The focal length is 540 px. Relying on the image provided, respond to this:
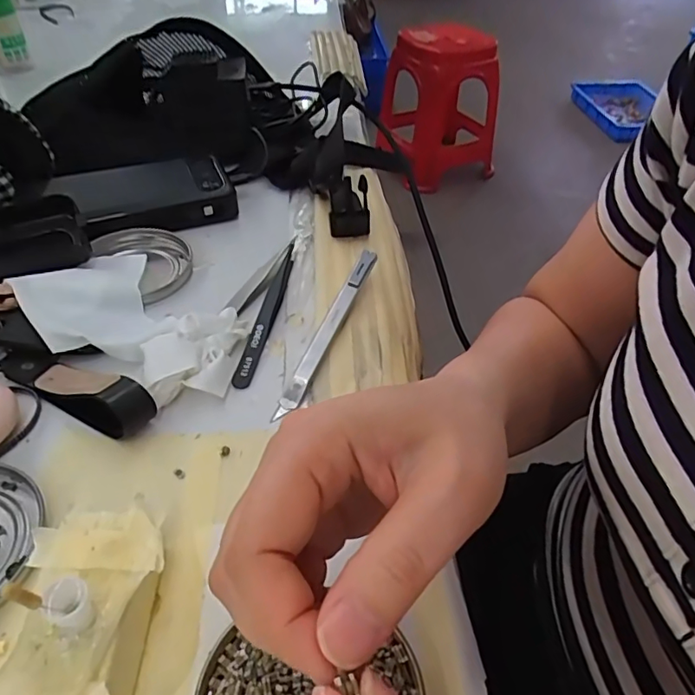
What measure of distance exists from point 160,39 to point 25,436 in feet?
1.35

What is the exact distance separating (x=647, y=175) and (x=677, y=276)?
60 millimetres

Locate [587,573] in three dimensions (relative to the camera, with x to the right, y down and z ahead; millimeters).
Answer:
(133, 125, 299)

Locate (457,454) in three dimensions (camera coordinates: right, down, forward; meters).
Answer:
(0.033, 0.033, 0.165)

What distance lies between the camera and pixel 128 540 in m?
0.21

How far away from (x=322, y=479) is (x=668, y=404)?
141mm

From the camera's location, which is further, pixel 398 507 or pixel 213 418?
pixel 213 418

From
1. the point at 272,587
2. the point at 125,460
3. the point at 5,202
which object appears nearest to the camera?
the point at 272,587

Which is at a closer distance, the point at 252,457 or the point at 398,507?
the point at 398,507

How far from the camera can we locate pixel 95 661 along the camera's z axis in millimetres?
175

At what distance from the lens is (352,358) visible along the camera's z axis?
320 mm

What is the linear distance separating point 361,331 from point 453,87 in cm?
190.7

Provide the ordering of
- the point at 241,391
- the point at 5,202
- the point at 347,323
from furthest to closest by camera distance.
the point at 5,202
the point at 347,323
the point at 241,391

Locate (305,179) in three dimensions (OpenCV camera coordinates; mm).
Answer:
(-36, -145, 469)

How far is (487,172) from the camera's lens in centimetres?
215.8

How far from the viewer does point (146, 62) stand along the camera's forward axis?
541 mm

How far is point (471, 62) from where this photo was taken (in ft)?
6.10

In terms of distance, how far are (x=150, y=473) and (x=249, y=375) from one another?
76 millimetres

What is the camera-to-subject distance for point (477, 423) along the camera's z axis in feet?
0.59

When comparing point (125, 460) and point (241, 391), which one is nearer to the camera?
point (125, 460)

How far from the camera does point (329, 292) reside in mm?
371

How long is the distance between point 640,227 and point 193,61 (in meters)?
0.41

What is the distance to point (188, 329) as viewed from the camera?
1.021 ft
